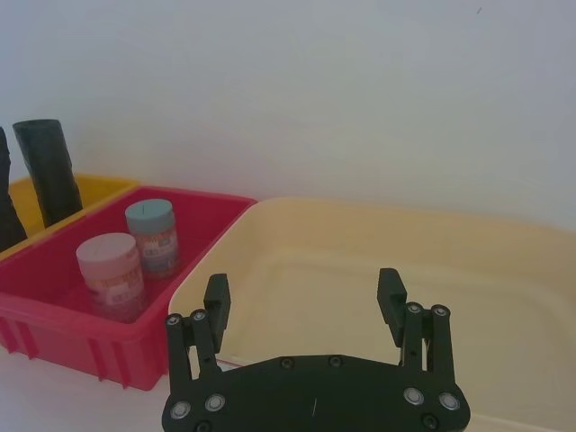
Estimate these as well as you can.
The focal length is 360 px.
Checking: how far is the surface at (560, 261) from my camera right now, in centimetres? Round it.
35 cm
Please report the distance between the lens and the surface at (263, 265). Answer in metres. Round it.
0.42 m
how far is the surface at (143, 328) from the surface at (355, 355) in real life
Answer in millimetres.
176 mm
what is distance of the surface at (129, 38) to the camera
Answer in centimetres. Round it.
45 cm
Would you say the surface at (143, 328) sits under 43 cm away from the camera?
yes
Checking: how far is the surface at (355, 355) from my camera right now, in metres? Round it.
0.31 m
